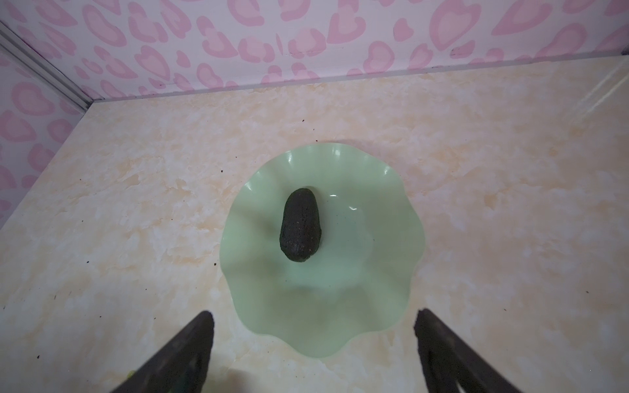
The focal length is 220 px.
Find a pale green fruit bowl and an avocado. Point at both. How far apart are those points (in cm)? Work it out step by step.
Pale green fruit bowl: at (330, 298), depth ≈ 26.3 cm
Avocado: at (300, 233), depth ≈ 26.0 cm
Difference in the image plane ≈ 8.1 cm
Depth difference = 26.3 - 26.0 = 0.3 cm
Total distance = √(difference in the image plane² + depth difference²) = √(8.1² + 0.3²) = 8.1 cm
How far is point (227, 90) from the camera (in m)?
0.514
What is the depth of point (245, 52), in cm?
45.2
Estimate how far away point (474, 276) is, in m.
0.252
